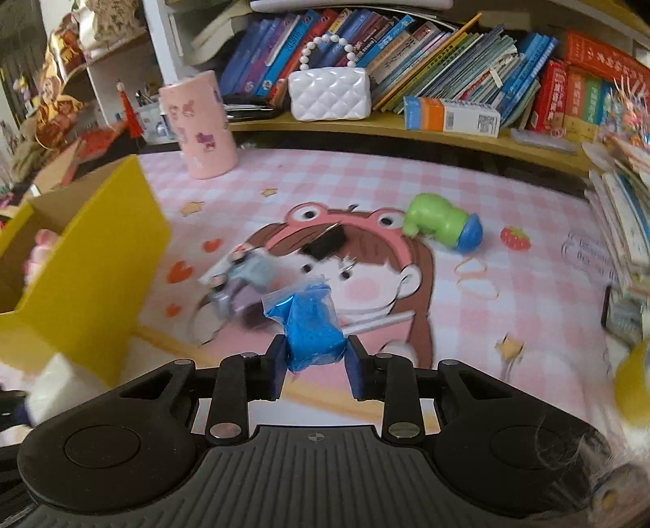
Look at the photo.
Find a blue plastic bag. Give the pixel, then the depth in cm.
(312, 321), 13 centimetres
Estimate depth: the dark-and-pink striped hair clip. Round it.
Can't see any dark-and-pink striped hair clip
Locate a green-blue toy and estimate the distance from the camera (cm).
(443, 223), 26 centimetres
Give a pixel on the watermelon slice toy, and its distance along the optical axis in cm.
Watermelon slice toy not visible
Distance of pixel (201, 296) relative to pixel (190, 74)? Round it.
45 centimetres
